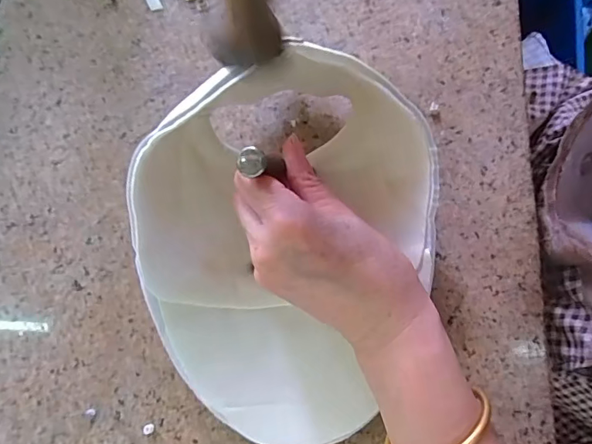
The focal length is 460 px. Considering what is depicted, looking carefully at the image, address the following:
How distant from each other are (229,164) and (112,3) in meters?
0.167

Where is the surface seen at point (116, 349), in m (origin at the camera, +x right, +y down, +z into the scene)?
(-0.114, 0.083, 0.313)

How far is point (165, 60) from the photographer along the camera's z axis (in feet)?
1.174

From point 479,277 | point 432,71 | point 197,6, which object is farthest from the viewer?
point 197,6

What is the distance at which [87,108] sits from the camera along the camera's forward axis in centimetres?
35.9

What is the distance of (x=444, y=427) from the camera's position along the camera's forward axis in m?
0.208

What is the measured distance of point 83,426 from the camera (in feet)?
0.997

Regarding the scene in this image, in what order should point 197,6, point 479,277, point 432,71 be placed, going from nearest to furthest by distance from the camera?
point 479,277 < point 432,71 < point 197,6

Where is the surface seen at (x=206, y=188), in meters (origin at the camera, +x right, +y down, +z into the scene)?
(-0.054, -0.020, 0.304)

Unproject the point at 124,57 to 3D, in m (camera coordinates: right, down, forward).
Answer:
(-0.122, -0.120, 0.364)

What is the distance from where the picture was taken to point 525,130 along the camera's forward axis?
0.299m

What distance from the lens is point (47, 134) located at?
35.8 centimetres

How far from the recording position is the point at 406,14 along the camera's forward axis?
33.4 cm

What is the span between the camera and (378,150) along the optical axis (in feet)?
0.956

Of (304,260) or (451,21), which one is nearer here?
(304,260)

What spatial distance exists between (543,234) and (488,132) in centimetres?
7.8

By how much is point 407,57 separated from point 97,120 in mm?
226

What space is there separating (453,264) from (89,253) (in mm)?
244

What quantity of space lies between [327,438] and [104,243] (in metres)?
0.196

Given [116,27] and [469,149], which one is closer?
[469,149]

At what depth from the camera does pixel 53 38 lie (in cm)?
37.7

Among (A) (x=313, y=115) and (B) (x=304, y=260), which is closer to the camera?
(B) (x=304, y=260)

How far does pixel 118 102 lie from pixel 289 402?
0.796 ft
